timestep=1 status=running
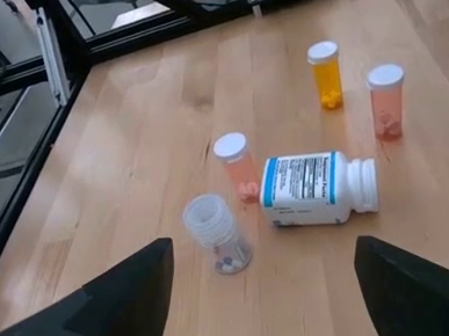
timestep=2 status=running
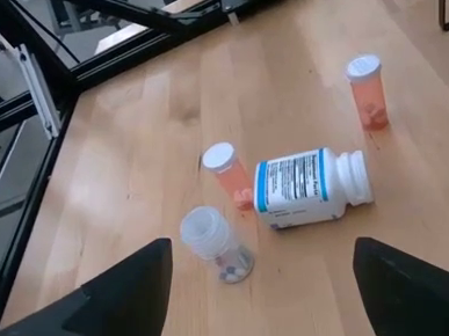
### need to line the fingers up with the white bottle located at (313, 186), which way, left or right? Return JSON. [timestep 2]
{"answer": "right"}

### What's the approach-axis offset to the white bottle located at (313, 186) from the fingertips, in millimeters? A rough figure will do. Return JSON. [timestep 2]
{"answer_mm": 155}

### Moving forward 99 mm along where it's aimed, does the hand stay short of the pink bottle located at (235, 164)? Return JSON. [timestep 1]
{"answer": true}

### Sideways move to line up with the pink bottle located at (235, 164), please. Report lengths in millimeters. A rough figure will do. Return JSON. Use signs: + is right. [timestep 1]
{"right_mm": -10}

